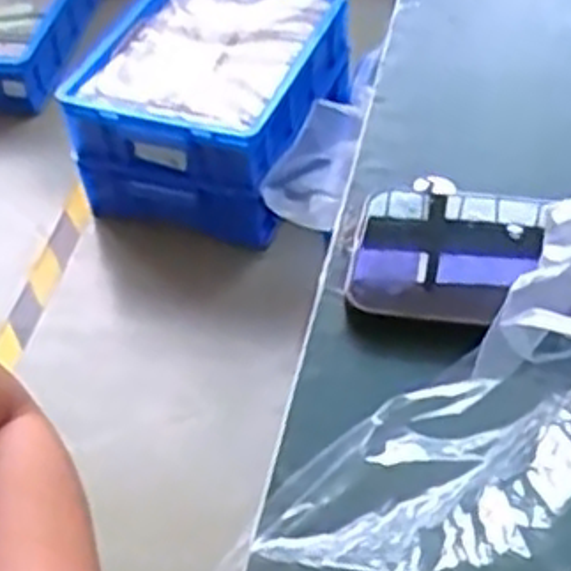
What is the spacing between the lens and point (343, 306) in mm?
418

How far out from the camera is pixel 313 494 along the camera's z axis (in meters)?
0.34

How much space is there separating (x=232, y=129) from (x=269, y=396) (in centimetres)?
37.1

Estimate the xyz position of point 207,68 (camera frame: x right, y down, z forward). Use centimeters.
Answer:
(-11.6, -32.5, 161.4)

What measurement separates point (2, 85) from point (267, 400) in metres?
0.86

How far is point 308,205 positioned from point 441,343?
1083mm

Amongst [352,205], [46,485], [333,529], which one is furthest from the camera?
[352,205]

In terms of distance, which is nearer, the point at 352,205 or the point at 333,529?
the point at 333,529

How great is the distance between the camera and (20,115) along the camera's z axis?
191.3 cm

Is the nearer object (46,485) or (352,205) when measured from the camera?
(46,485)

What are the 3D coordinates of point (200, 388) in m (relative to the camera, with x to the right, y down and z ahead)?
(-0.115, 0.140, 1.417)

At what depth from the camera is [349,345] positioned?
409 millimetres

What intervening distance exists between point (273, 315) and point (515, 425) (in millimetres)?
1166

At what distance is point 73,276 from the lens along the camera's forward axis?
5.271 feet

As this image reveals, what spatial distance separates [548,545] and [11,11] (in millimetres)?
1936

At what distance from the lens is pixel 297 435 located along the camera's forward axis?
0.38m

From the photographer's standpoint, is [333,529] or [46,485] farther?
[46,485]

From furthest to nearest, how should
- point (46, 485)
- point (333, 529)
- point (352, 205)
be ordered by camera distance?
point (352, 205) > point (46, 485) > point (333, 529)

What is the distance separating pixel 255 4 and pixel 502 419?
4.696 feet

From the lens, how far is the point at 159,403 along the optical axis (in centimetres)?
142.0

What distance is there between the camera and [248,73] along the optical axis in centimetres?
159.6

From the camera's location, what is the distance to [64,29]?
202.7 centimetres

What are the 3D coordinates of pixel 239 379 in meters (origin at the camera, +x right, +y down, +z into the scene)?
(-0.061, 0.127, 1.405)
